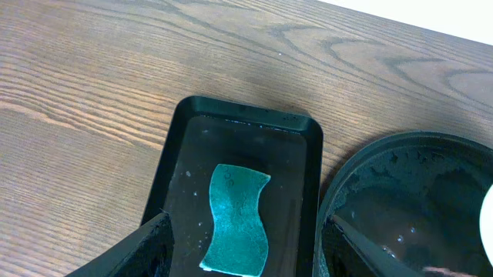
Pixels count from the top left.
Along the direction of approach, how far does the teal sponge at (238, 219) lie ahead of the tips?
Around 14 cm to go.
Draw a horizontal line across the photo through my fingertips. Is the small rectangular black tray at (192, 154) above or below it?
In the photo, the small rectangular black tray at (192, 154) is above the fingertips.
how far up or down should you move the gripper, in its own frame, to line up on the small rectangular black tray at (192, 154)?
It's 9 cm down.
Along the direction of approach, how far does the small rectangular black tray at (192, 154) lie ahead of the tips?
Around 21 cm to go.
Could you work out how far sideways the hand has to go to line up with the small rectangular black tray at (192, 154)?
Close to 7 cm left.
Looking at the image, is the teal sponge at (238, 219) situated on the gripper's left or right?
I'd say left.
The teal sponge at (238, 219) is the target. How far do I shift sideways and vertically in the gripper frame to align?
Move 1 cm left and 13 cm down.
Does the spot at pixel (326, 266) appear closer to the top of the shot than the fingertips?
No.
